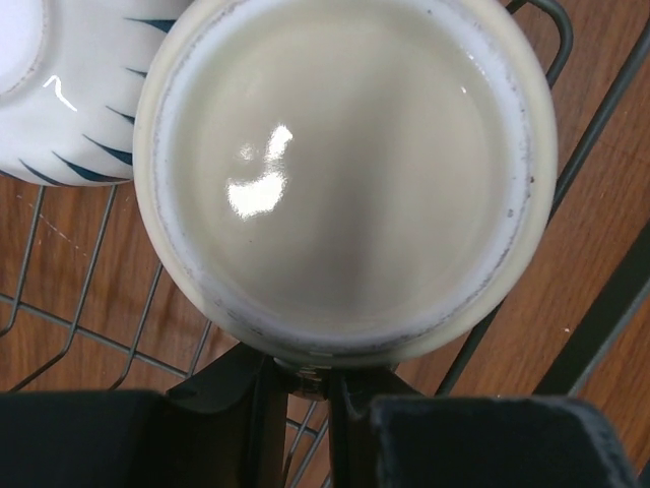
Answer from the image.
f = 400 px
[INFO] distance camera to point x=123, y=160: 13.3 centimetres
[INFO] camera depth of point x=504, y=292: 7.7 centimetres
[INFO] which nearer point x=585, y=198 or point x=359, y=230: point x=359, y=230
